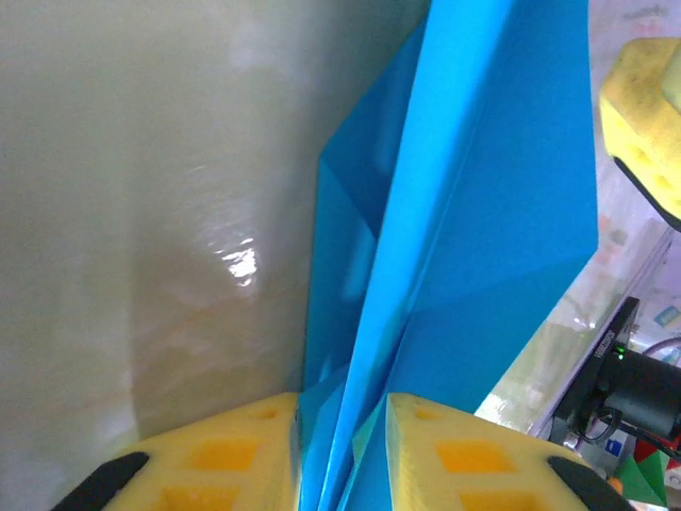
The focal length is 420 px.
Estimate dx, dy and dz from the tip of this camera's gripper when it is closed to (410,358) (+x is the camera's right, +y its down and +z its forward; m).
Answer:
(0.016, -0.004, 0.008)

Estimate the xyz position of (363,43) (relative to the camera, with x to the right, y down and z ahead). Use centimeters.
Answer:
(0.4, -4.0, 7.9)

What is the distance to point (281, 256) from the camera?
8.0cm

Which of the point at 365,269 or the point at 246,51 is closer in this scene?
the point at 246,51

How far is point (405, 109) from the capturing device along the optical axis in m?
0.09

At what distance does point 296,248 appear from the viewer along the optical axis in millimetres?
82

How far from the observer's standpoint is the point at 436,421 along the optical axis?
75mm

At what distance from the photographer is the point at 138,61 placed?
2.10 inches

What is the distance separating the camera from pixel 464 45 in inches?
3.34

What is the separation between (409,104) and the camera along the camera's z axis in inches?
3.42

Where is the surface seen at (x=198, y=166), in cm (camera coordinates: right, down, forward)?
(-2.1, -1.3, 6.3)

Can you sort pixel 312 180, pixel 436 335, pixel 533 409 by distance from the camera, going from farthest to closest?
pixel 533 409
pixel 436 335
pixel 312 180

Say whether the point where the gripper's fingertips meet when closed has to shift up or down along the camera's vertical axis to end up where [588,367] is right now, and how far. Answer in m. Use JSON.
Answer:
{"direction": "down", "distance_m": 0.067}

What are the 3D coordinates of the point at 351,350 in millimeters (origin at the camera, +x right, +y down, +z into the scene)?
(3, 22, 97)

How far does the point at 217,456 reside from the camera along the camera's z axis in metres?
0.07

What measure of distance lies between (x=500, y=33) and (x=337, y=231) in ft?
0.19

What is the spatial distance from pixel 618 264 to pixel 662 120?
27.5 centimetres

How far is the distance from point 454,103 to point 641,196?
0.32 metres

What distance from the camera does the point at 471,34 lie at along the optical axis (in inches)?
3.36

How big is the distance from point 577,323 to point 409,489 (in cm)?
27.1

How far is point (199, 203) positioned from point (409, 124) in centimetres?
4.2

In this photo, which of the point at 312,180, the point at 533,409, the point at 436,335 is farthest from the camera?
the point at 533,409

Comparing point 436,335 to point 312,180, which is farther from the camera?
point 436,335

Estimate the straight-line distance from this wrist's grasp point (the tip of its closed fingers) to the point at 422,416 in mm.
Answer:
22

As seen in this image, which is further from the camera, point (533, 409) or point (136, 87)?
point (533, 409)

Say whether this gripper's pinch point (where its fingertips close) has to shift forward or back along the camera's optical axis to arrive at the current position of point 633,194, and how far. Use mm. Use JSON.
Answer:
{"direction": "forward", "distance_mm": 211}
